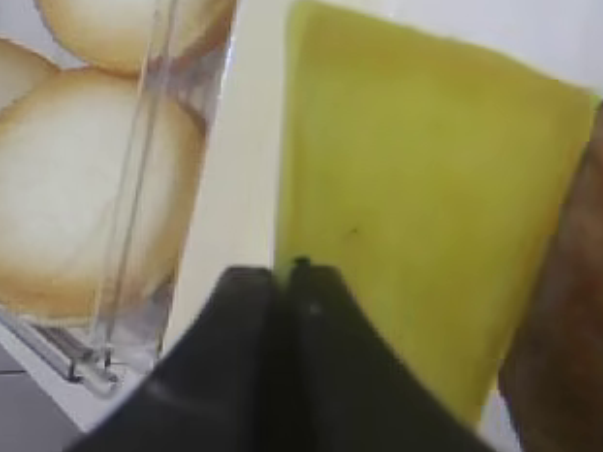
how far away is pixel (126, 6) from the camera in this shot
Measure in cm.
30.5cm

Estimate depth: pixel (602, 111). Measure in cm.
17.4cm

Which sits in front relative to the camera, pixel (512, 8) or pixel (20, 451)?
pixel (512, 8)

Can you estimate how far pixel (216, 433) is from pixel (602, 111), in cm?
12.0cm

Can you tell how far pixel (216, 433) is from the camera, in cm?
7.9cm

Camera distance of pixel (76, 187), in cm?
31.5cm

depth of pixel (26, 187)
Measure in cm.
31.9cm

